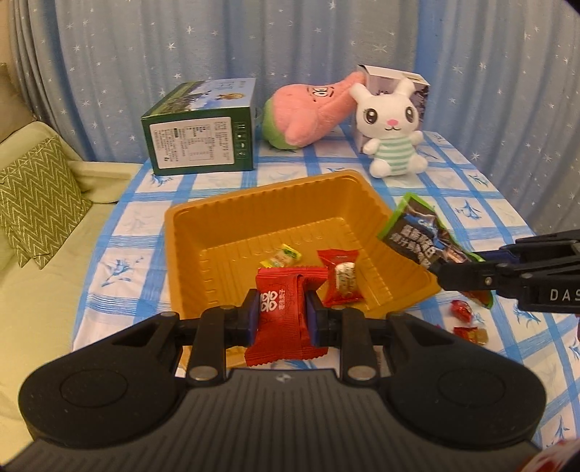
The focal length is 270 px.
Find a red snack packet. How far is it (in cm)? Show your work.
Position in the image: (281, 320)
Opposite edges: (285, 360), (286, 267)
Size in pixels = sqrt((286 - 285)**2 + (360 - 267)**2) = 93 px
True size ~ 5.1 cm
Distance from the camera = focal length * true size / size in pixels = 270 * 5.1 / 93 = 14.8 cm
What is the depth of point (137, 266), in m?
0.334
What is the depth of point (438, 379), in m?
0.051
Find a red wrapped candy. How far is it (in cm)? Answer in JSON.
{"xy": [341, 278], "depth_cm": 29.4}
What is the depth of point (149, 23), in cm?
59.6
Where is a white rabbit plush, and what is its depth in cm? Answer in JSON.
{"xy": [392, 127], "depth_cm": 43.2}
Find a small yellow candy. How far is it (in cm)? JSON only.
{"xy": [285, 256], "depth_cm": 33.4}
